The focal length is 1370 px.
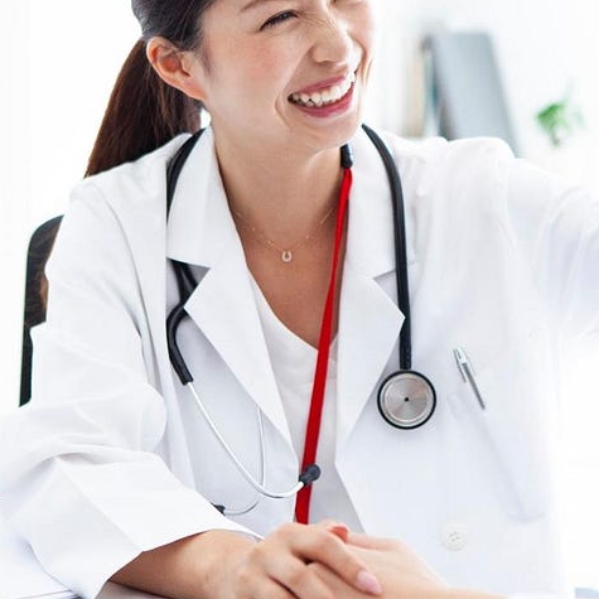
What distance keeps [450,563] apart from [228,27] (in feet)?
1.89

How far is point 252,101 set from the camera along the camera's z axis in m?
1.41

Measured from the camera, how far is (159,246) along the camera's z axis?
141 cm

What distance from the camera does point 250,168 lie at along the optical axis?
149 centimetres

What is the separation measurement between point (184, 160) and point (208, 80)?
11 cm

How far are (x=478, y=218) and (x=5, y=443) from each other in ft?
1.74

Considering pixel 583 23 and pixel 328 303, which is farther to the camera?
pixel 583 23

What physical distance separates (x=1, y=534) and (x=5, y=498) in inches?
2.2

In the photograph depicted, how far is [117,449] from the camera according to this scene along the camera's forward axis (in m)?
1.18

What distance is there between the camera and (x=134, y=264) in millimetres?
1399

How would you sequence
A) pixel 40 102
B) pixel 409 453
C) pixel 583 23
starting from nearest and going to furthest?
pixel 409 453 → pixel 40 102 → pixel 583 23

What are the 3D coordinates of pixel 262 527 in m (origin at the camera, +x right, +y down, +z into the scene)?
(-0.03, 0.22, 1.34)

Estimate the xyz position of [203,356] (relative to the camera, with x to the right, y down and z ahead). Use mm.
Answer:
(-96, 57, 1395)

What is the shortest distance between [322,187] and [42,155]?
0.45 m

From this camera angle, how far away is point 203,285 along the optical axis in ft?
4.58

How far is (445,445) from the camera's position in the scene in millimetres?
1339

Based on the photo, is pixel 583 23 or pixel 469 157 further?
pixel 583 23

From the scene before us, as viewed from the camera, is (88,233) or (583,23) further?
(583,23)

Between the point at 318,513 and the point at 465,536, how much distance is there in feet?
0.48

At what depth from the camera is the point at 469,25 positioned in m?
2.33

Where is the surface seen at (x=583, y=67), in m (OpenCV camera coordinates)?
(0.47, -0.39, 2.25)

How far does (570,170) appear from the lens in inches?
89.9

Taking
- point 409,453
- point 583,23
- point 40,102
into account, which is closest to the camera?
point 409,453
